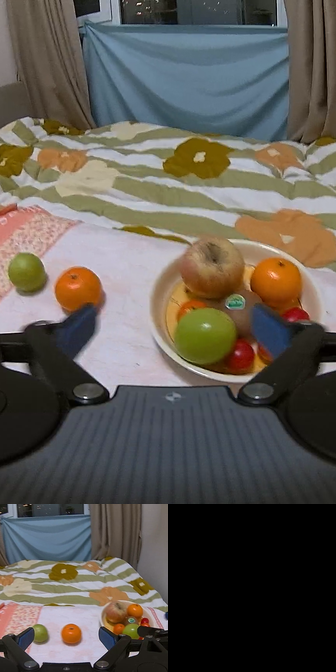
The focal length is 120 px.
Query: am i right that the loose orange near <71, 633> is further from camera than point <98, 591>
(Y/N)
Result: N
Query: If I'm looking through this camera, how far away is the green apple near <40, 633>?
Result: 11.7 inches
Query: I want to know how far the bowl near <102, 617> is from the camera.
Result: 15.1 inches
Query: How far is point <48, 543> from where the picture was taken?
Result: 57.0 inches
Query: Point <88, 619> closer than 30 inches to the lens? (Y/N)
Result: Y
